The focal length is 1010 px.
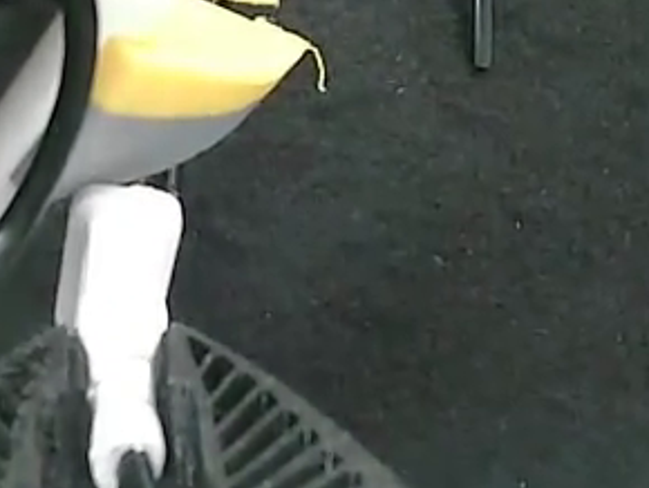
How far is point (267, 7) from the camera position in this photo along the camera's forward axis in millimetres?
254

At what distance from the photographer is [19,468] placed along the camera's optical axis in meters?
0.101

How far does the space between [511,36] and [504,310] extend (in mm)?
73

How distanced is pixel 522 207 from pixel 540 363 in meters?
0.039

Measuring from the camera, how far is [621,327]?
0.844ft

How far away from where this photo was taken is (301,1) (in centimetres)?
25.8

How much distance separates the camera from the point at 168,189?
0.768ft

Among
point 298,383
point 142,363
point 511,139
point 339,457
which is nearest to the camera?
point 339,457

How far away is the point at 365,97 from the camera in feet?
0.838

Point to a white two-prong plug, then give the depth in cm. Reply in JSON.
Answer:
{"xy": [119, 263], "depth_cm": 13.4}

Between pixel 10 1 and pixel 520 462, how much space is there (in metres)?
0.171

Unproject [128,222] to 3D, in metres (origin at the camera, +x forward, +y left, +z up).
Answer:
(0.135, 0.026, 0.003)

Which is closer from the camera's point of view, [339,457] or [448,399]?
[339,457]

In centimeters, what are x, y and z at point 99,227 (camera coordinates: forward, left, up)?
(13.4, 3.0, 0.2)

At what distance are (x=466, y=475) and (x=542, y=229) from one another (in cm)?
6.4

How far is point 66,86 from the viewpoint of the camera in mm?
121

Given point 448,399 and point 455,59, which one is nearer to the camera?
point 448,399

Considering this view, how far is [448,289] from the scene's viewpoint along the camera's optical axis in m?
0.248
